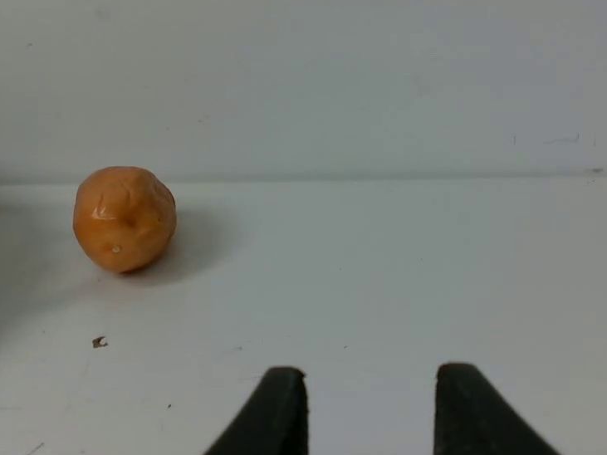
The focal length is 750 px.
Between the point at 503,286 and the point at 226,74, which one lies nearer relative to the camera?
the point at 503,286

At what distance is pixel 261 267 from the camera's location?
0.500m

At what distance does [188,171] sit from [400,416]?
1.001ft

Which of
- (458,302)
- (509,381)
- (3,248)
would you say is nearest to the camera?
(509,381)

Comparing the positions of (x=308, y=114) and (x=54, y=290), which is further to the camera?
(x=308, y=114)

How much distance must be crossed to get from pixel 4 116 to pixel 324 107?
0.243m

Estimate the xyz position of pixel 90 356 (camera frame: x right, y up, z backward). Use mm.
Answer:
(-119, -72, -430)

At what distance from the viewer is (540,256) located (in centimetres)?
48.9

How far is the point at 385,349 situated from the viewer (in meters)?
0.418

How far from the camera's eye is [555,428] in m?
0.357

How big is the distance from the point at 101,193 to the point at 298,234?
137 mm

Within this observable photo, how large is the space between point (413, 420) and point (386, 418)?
0.043ft

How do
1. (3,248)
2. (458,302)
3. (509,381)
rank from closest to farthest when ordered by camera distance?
(509,381) → (458,302) → (3,248)

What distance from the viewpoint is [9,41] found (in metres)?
0.560

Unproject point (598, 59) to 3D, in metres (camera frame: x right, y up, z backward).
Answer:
(0.216, 0.123, -0.542)

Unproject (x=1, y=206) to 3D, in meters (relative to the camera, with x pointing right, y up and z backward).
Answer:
(-0.233, 0.016, -0.599)

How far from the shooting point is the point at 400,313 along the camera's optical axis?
446 mm

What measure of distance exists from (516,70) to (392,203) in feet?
0.440

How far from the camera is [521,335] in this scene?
1.381 feet

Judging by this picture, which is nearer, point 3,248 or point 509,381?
point 509,381

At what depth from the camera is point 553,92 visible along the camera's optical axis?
21.90 inches

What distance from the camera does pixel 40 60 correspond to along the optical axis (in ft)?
1.857

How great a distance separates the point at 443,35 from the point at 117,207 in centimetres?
26.0
